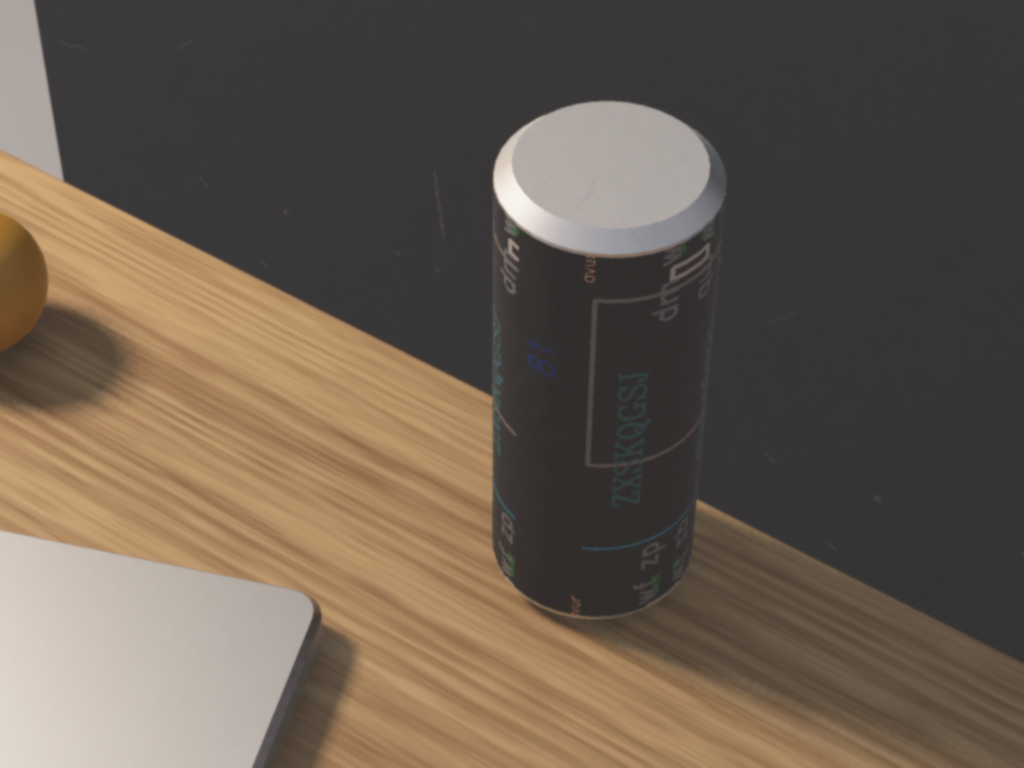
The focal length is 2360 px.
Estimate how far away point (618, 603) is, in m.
0.604
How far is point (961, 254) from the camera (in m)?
0.992
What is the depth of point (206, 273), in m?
0.705
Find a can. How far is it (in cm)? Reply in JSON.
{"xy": [601, 353], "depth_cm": 54.0}
